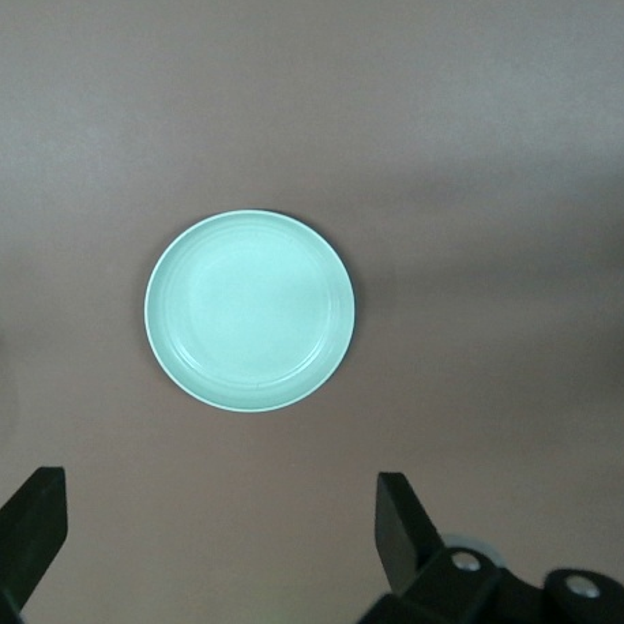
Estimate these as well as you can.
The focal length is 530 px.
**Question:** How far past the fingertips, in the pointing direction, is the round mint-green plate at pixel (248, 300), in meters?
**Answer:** 0.356

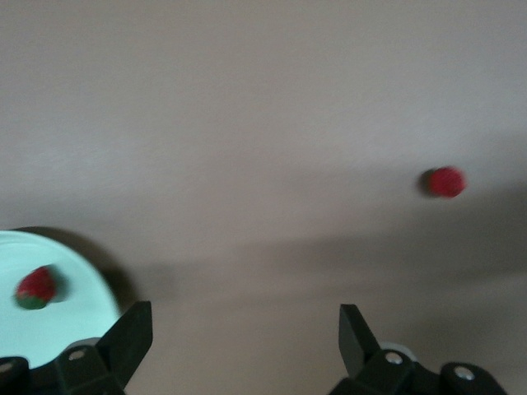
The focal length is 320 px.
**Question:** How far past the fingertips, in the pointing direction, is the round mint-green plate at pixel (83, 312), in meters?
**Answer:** 0.135

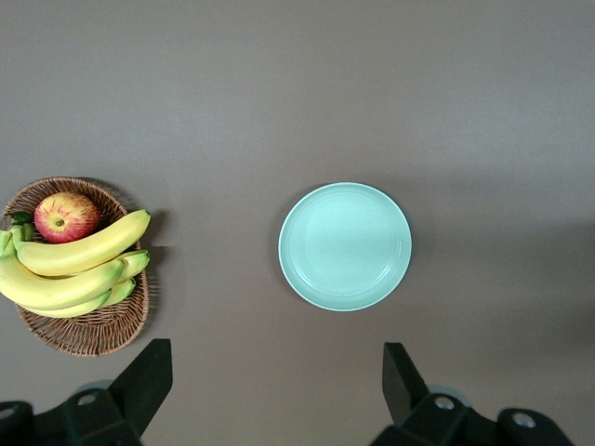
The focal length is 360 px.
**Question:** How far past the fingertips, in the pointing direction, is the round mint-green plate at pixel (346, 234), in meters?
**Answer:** 0.392

